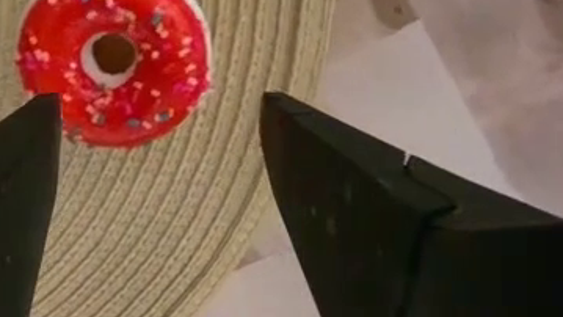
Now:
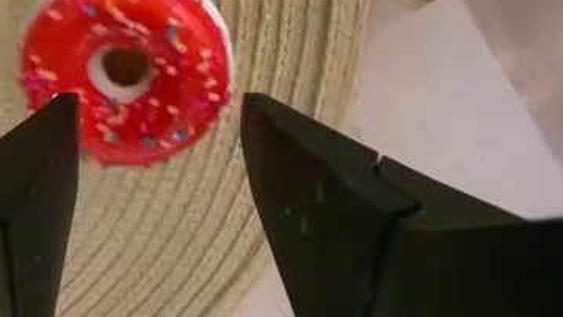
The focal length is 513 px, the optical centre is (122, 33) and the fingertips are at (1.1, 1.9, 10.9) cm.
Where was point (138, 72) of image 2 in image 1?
[125, 61]
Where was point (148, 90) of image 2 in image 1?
[132, 75]
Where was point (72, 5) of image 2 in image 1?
out of view
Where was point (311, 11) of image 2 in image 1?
[282, 15]
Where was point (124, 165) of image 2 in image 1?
[109, 146]
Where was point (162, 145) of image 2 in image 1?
[145, 126]
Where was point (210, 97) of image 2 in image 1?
[189, 81]
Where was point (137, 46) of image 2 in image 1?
[125, 32]
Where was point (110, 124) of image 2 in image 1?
[98, 106]
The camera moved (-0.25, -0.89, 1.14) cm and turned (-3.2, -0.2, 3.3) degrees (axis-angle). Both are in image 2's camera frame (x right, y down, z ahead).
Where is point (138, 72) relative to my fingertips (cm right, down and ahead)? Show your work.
In image 1: (125, 61)
Lens distortion: small
With the camera's turn undone = (125, 61) rotated by (3.2, 0.2, -3.3) degrees = (128, 32)
Parallax in y = 32 - 72 = -40 px
Pixels from centre = 32 - 33 = -1 px
Depth = (focal length · move down - pixels from centre · move ahead) / parallax = (513 · (-0.89) - (-1) · 1.14) / (-40) = (-456.57 - (-1.14)) / (-40) = -455.43 / (-40) = 11.4 cm
Right of the camera = (x - centre x) · depth / focal length = (138 - 122) · 11.4 / 513 = 0.4 cm
Down from the camera = (y - centre y) · depth / focal length = (72 - 33) · 11.4 / 513 = 0.9 cm
From the fingertips = (right, down, depth) - fingertips = (0.4, 0.9, 11.4) - (1.1, 1.9, 10.9) = (-0.7, -1.0, 0.5) cm
Between the fingers? maybe
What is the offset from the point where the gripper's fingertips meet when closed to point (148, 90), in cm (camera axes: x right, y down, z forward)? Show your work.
In image 1: (132, 75)
Lens distortion: small
With the camera's turn undone = (132, 75) rotated by (3.2, 0.2, -3.3) degrees = (135, 46)
Parallax in y = 46 - 90 = -44 px
Pixels from centre = 46 - 33 = 13 px
Depth = (focal length · move down - pixels from centre · move ahead) / parallax = (513 · (-0.89) - 13 · 1.14) / (-44) = (-456.57 - 14.82) / (-44) = -471.39 / (-44) = 10.7 cm
Right of the camera = (x - centre x) · depth / focal length = (148 - 122) · 10.7 / 513 = 0.5 cm
Down from the camera = (y - centre y) · depth / focal length = (90 - 33) · 10.7 / 513 = 1.2 cm
From the fingertips = (right, down, depth) - fingertips = (0.5, 1.2, 10.7) - (1.1, 1.9, 10.9) = (-0.6, -0.7, -0.2) cm
Between the fingers? yes
